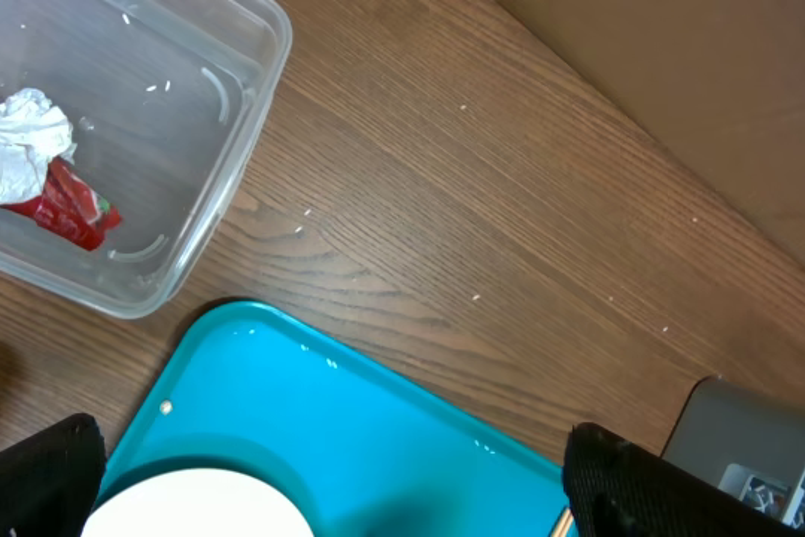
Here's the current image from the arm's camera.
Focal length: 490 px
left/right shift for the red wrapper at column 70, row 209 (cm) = left: 16.3
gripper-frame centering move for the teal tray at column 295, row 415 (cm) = left: 3.0; down: 19.1
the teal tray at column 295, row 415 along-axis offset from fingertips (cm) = 21.4
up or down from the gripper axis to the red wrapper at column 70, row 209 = down
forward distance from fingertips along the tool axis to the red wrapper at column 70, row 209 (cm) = 21.2
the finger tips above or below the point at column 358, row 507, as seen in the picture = above
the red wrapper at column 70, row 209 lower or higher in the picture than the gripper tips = higher
